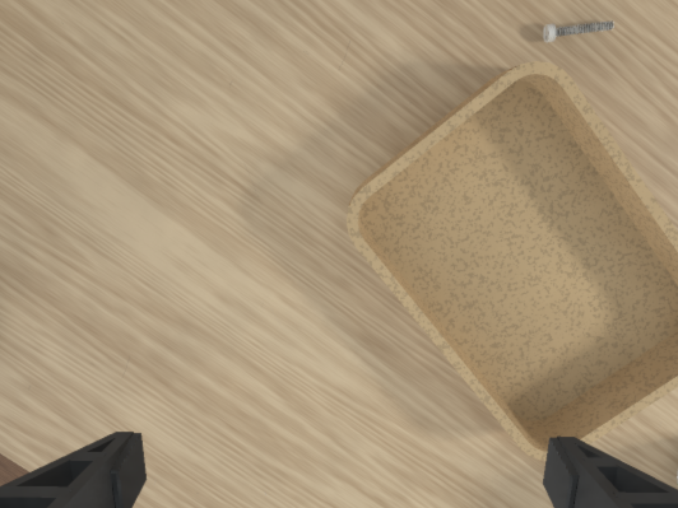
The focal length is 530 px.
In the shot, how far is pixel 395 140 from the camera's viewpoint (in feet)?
1.244

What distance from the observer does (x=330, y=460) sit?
17.33 inches

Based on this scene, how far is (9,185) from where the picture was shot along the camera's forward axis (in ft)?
1.322

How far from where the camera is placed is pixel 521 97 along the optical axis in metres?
0.365

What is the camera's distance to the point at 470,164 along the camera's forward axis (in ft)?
1.237

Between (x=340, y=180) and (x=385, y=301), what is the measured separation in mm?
98

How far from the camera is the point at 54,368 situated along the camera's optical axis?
435 mm

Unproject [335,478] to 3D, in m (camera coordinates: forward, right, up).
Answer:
(0.444, -0.002, -0.185)

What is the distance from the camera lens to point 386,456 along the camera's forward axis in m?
0.437

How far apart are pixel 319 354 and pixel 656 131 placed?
0.966 feet

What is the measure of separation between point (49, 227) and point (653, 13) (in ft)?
1.492

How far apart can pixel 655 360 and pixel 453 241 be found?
0.173 metres

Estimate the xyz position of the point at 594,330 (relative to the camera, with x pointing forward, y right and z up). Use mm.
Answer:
(399, 194, -58)

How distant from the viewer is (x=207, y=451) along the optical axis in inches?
17.50
